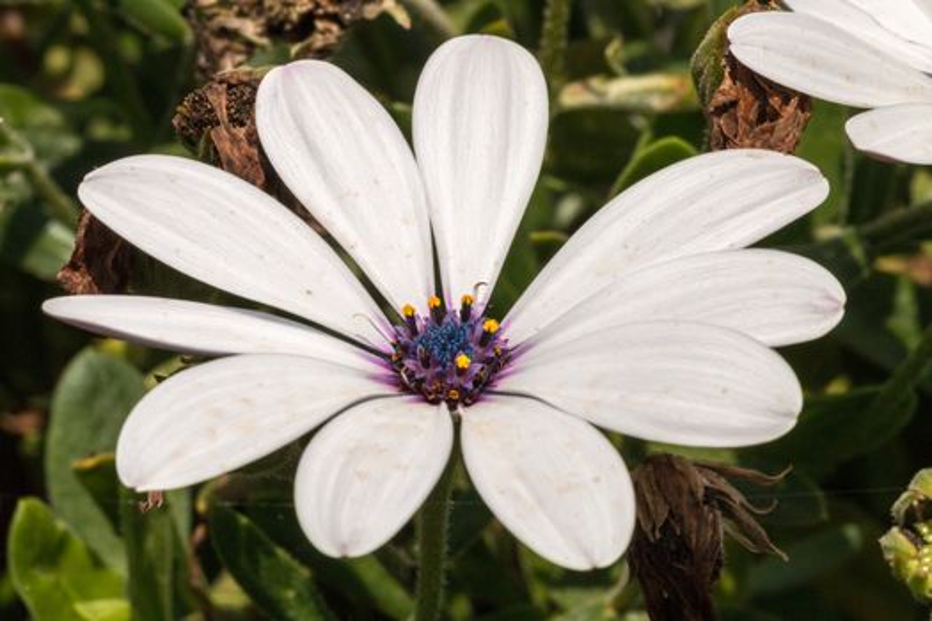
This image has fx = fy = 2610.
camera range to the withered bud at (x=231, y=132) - 20.7 centimetres
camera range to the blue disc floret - 20.6 centimetres
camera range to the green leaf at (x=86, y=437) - 24.6 centimetres
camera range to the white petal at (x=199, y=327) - 18.8 centimetres
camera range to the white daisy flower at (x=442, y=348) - 20.6 centimetres
